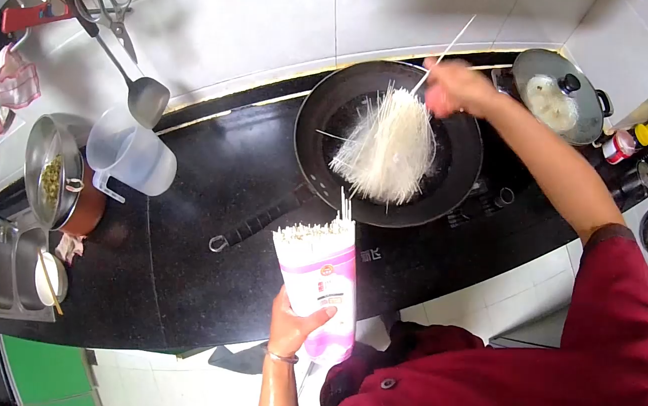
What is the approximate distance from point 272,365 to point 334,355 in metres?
0.104

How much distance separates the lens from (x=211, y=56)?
572mm

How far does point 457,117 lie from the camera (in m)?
0.581

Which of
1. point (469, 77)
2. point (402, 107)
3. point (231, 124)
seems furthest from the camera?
point (231, 124)

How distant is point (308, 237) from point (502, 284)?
1281 mm

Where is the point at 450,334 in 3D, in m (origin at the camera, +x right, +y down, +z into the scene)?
(0.241, 0.267, 0.535)

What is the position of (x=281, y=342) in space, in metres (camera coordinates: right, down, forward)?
(-0.063, 0.188, 0.384)

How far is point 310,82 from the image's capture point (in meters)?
0.732

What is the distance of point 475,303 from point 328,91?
119.5cm

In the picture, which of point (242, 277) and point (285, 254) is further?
point (242, 277)

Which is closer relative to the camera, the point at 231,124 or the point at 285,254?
the point at 285,254

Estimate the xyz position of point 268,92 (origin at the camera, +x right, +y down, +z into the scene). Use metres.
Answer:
(-0.146, -0.272, 0.731)

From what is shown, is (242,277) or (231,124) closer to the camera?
(242,277)

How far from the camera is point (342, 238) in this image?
0.356 metres

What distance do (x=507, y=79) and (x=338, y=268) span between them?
50.6 cm

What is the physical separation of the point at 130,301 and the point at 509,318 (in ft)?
4.904

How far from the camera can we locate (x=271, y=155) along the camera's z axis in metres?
0.737

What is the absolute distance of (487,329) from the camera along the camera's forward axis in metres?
1.214

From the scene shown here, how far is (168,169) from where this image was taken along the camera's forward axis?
0.698 metres

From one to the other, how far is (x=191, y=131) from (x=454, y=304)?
4.266 feet

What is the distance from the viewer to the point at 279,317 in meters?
0.391

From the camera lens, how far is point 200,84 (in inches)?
25.81

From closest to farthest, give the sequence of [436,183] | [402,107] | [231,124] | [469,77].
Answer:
[469,77] → [436,183] → [402,107] → [231,124]
